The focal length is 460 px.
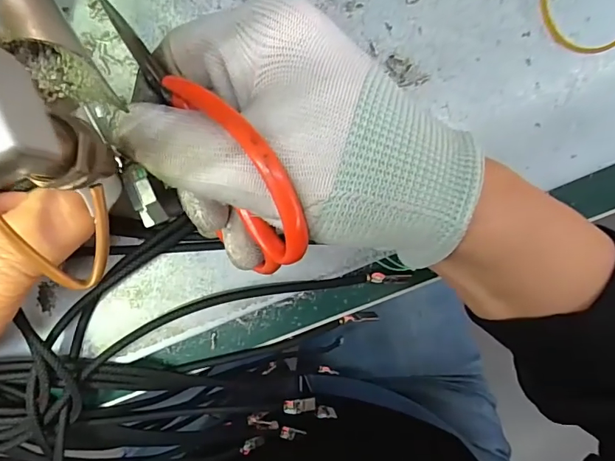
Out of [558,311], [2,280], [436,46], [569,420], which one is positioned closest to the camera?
[2,280]

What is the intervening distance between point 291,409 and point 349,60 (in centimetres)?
20.7

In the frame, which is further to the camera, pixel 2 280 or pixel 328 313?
pixel 328 313

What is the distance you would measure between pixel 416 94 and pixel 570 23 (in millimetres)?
77

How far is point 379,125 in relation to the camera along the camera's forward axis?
13.9 centimetres

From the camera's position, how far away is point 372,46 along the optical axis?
0.22 meters

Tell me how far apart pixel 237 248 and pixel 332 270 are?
0.07m

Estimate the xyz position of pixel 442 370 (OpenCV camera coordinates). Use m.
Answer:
(0.123, 0.131, 0.435)

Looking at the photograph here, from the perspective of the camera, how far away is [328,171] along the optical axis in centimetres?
13.6

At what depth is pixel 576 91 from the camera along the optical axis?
0.22m

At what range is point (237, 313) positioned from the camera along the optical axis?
21.8 cm

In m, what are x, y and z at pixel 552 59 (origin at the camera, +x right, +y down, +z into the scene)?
(0.111, -0.078, 0.223)

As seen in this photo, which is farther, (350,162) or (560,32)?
(560,32)

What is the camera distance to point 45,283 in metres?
0.21

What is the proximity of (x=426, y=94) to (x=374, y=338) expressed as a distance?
0.29 meters

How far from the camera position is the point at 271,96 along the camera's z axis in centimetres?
14.2

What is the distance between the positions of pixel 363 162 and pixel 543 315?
0.09m

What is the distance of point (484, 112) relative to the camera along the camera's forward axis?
0.728ft

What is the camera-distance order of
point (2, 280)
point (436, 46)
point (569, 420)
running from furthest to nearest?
point (436, 46) → point (569, 420) → point (2, 280)

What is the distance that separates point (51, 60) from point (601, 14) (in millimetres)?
233

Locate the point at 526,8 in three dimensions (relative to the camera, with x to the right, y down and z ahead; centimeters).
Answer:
(9.8, -10.0, 22.1)

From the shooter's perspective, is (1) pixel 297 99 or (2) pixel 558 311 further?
(2) pixel 558 311

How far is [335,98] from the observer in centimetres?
13.7
